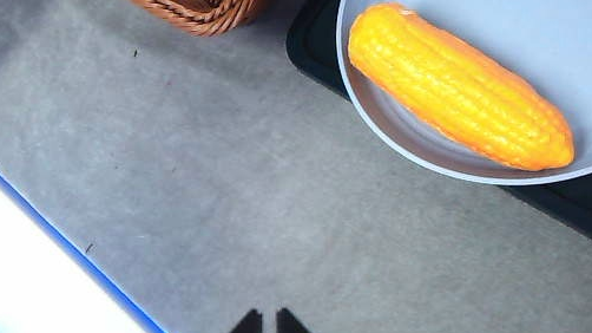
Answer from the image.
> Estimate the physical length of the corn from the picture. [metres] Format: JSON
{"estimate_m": 0.135}
